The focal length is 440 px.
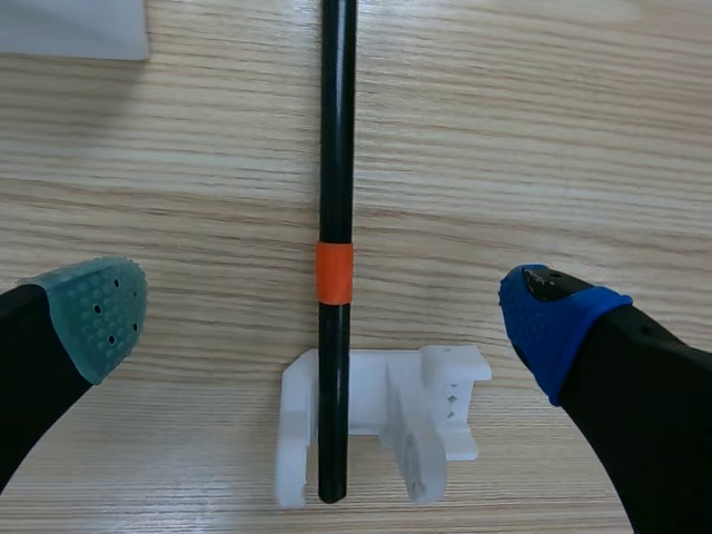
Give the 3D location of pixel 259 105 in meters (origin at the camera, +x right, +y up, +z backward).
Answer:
(-0.038, 0.059, -0.161)

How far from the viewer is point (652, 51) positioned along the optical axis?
172 millimetres

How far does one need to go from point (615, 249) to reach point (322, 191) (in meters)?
0.138

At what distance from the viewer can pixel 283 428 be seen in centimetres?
15.8

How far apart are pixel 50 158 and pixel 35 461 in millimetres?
137

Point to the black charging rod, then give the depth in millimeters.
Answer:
[336,146], 148 millimeters

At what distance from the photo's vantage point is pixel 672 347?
0.067 m

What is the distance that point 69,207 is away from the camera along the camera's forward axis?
0.538 feet

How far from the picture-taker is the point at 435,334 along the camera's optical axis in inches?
7.82

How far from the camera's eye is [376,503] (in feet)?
0.734

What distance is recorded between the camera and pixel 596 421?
83 mm

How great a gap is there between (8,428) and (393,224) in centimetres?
13.7

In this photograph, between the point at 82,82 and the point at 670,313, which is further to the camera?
the point at 670,313

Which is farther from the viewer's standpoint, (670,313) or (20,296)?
(670,313)

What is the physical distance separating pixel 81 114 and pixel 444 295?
0.158 meters

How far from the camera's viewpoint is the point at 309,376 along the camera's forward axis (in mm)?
176

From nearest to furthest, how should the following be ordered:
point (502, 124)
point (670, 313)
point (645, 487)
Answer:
point (645, 487) < point (502, 124) < point (670, 313)

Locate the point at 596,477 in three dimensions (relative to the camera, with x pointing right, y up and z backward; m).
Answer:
(0.128, -0.117, -0.236)
